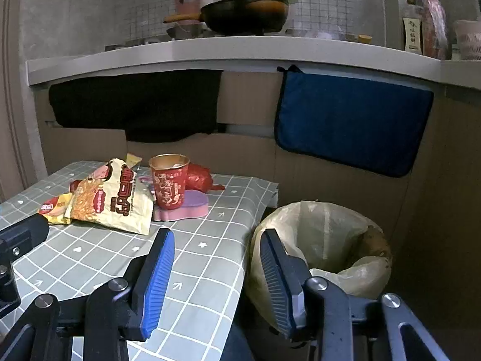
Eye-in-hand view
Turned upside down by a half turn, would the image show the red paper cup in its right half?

yes

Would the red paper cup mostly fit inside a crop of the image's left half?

yes

